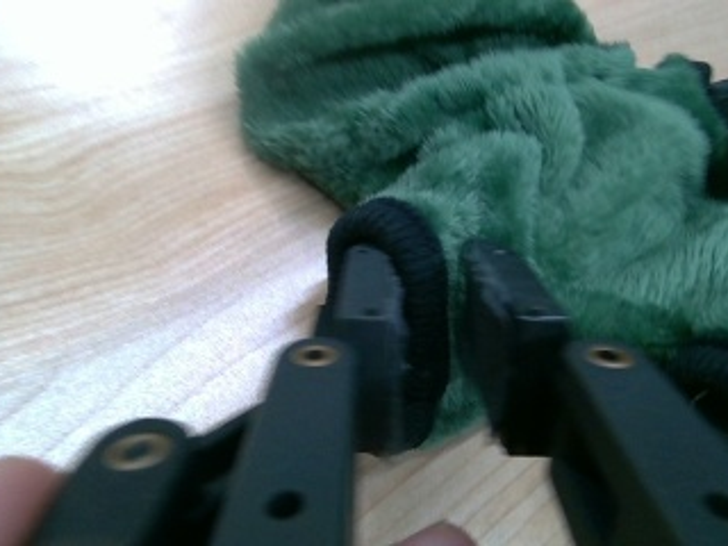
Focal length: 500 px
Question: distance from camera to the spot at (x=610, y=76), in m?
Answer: 0.135 m

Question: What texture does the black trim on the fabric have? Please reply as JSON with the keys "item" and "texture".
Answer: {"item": "black trim", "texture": "ribbed"}

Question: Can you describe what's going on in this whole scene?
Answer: A black two-jawed gripper is reaching toward a crumpled, fuzzy green piece of fabric with black ribbed trim, with one edge of the trim between or near its jaws. The fabric lies on a pale surface with a wood grain, and bits of what look like a person's fingertips show at the bottom of the view.

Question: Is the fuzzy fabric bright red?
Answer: No, the fuzzy fabric is green.

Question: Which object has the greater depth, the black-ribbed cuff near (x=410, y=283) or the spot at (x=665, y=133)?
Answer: the spot at (x=665, y=133)

